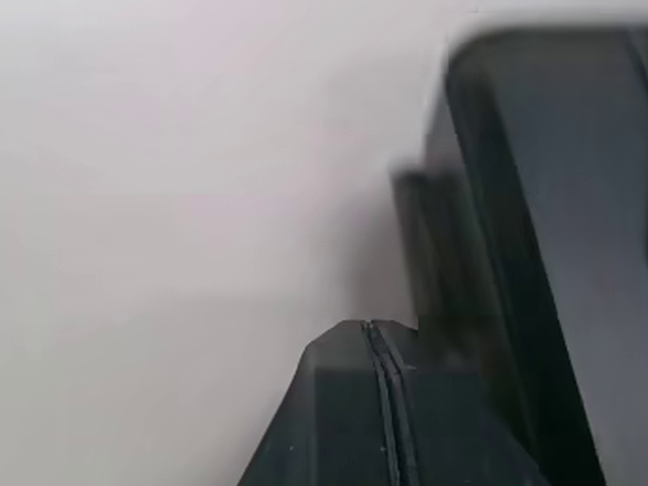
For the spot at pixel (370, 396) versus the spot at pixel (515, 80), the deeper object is the spot at pixel (515, 80).
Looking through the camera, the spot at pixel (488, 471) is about 6.5 cm away.
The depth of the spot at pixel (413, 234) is 10.7 cm.
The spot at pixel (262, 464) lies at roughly 6.4 cm from the camera.
